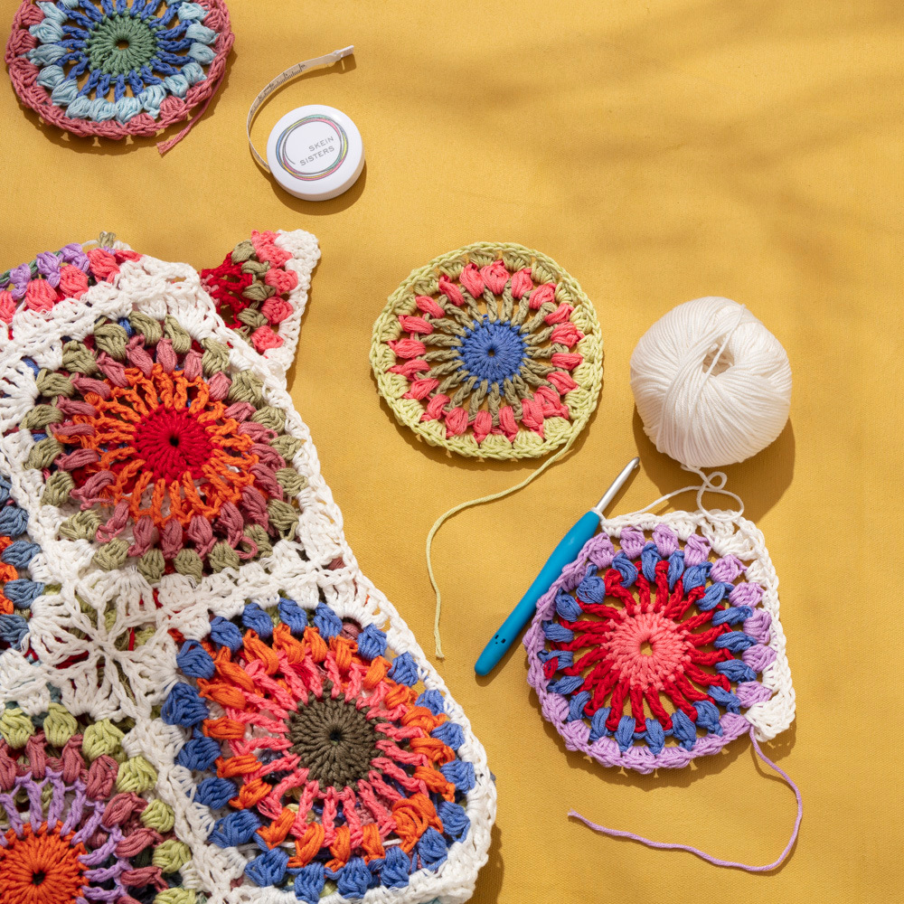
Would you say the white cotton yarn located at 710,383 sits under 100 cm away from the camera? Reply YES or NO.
YES
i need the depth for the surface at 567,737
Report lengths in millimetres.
It's roughly 644 mm from the lens.
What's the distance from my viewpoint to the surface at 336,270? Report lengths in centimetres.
Depth: 69.9 cm.
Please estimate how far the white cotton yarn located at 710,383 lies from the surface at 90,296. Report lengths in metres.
Approximately 0.314 m.
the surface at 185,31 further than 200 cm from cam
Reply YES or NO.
NO
